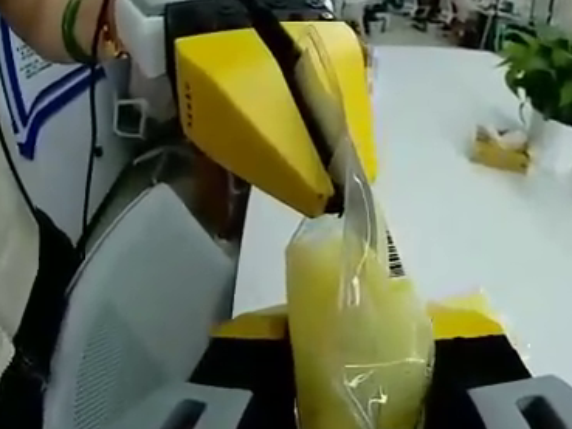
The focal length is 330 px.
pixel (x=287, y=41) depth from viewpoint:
7.4 cm.
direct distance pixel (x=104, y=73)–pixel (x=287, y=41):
215.5 cm.
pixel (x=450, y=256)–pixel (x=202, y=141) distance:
45.3 cm.
